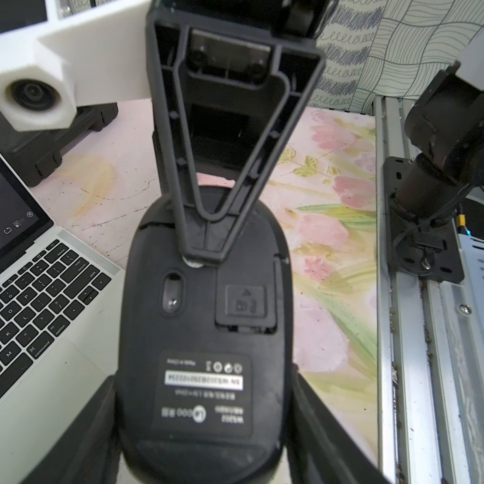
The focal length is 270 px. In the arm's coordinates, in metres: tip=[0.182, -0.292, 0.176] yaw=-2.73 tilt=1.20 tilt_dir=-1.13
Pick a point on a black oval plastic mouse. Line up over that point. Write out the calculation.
Black oval plastic mouse: pixel (205, 335)
Spot straight below the gripper: (202, 389)
Gap right in the image ≈ 0.003 m
Gap up in the image ≈ 0.005 m
Image right, in the arm's axes = (cos(yaw), sin(yaw)) = (cos(-2.73), sin(-2.73)) = (-0.916, -0.400)
Image up, in the arm's axes = (-sin(yaw), cos(yaw)) = (0.400, -0.916)
Move = gap right × image right + gap up × image up = 0.003 × (-0.916, -0.400) + 0.005 × (0.400, -0.916) = (-0.001, -0.006) m
Target = tip + move = (0.182, -0.292) + (-0.001, -0.006) = (0.181, -0.298) m
Length of the move = √((-0.001)² + (-0.006)²) = 0.006 m
Lined up to begin with (within 0.02 m)? 0.006 < 0.02, so yes
